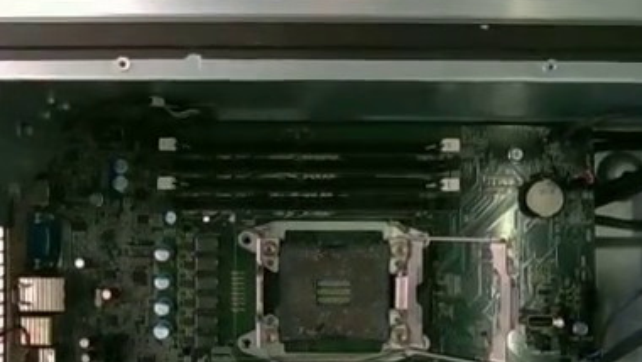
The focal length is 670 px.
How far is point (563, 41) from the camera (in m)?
0.214
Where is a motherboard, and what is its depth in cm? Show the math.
Position in the image: (413, 249)
Edge pixels: (25, 317), (593, 337)
Size in the image = √((593 - 25)² + (337 - 317)²) = 568 px
Actual size ≈ 29.9 cm
Depth = focal length · actual size / size in the image = 670 · 29.9 / 568 = 35.3 cm
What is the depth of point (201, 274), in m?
0.359
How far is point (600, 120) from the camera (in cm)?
35.9
